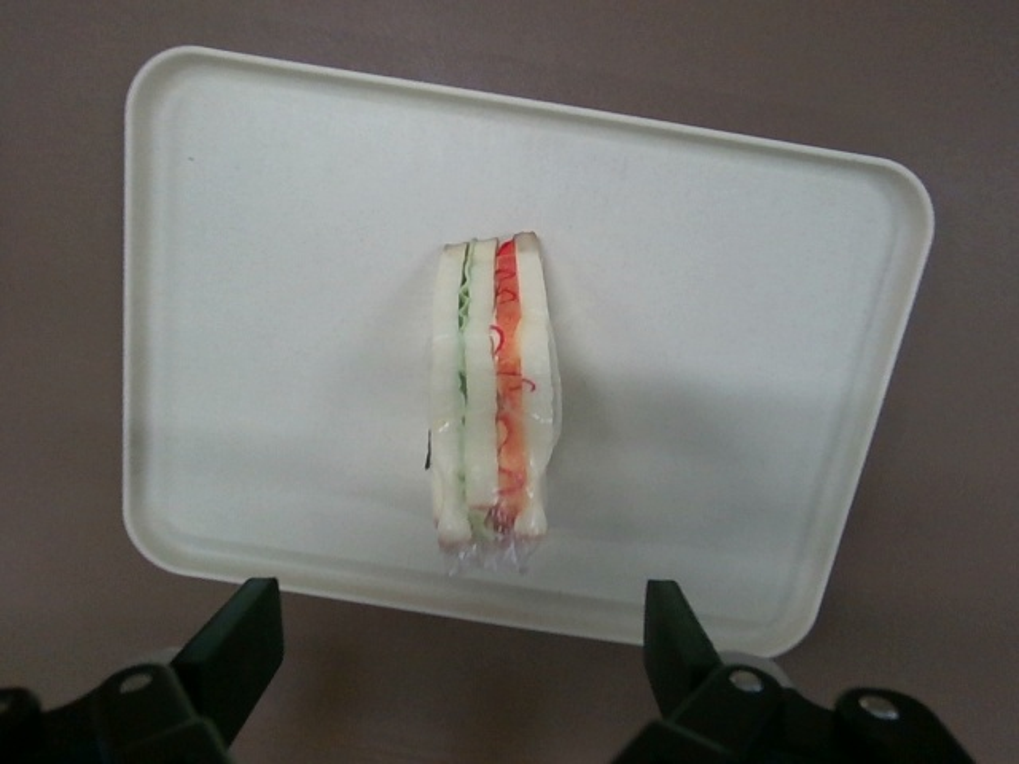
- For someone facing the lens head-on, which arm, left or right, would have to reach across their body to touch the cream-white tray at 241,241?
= left
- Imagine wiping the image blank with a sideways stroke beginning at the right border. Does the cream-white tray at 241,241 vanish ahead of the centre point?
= no
